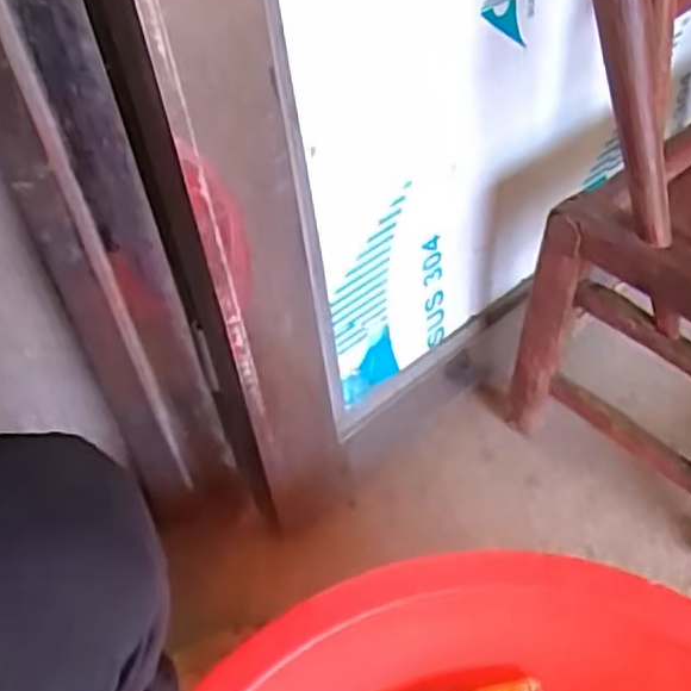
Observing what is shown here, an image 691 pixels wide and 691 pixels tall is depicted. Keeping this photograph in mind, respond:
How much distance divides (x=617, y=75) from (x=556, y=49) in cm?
16.7

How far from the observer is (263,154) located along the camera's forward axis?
532 mm

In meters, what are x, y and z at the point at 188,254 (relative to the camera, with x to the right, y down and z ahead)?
(-0.109, -0.066, 0.595)

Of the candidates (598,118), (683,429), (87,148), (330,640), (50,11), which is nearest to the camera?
(50,11)

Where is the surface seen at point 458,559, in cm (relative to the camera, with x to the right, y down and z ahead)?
(8.6, 15.8, 64.0)

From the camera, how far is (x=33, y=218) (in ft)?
1.83

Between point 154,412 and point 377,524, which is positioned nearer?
point 154,412

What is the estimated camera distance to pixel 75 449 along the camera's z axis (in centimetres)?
35.7

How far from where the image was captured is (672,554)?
0.77 metres

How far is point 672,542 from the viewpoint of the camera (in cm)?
78.0

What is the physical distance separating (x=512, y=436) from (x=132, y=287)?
17.10 inches

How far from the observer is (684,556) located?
767mm

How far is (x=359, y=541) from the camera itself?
846 mm

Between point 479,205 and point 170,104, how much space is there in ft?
1.15

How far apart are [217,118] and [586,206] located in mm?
310

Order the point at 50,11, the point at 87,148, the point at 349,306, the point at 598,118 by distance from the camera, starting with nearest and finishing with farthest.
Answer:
the point at 50,11 < the point at 87,148 < the point at 349,306 < the point at 598,118

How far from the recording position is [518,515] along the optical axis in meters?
0.83

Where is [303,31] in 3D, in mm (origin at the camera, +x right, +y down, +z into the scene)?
(-28, -204, 525)

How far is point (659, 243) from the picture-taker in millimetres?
608

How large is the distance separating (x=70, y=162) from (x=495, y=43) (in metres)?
0.33

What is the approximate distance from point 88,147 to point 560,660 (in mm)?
502

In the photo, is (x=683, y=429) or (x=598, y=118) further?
(x=683, y=429)
